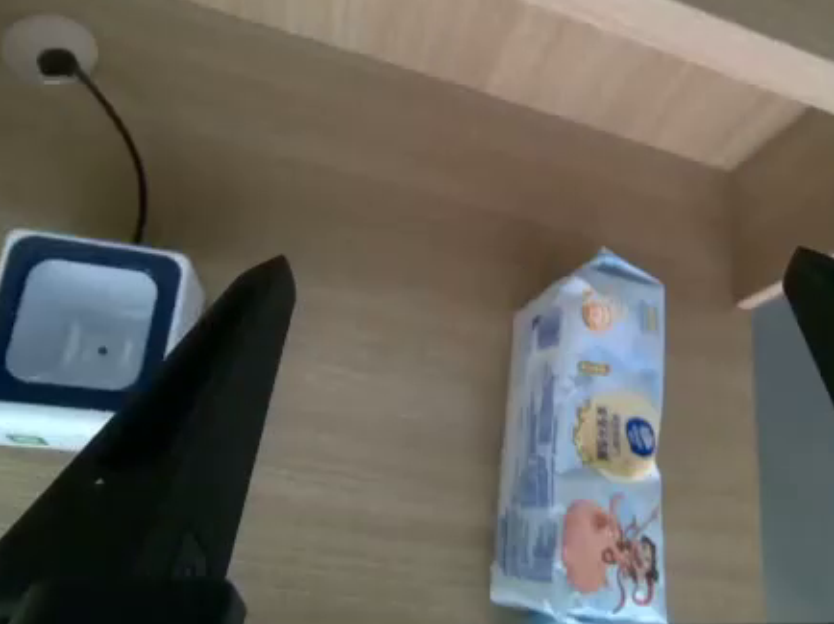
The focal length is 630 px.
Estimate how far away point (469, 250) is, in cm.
49.7
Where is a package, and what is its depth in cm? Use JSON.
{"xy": [577, 569], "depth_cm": 33.9}
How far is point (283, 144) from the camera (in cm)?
47.0
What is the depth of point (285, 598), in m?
0.379
